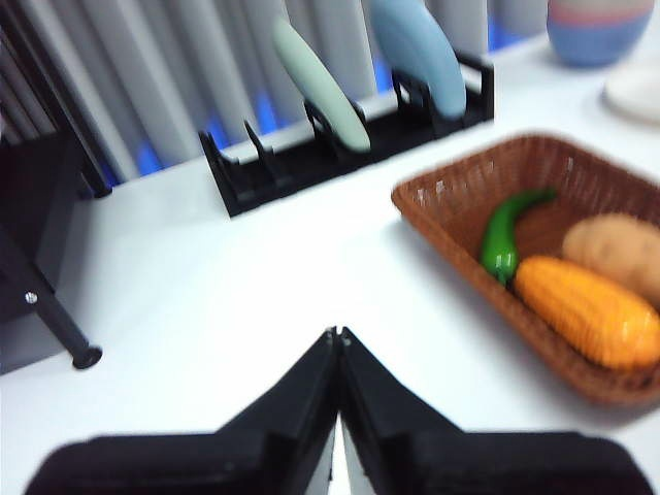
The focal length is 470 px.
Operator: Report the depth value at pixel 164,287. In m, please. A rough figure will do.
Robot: Its depth is about 0.53 m.
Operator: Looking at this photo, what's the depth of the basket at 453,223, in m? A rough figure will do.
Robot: About 0.50 m.
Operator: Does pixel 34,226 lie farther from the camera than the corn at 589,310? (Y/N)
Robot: Y
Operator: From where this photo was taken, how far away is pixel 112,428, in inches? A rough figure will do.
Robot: It's 15 in away.
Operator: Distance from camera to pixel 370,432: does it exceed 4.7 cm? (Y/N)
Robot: Y
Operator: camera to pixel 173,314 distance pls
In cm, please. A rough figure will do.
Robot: Approximately 49 cm.
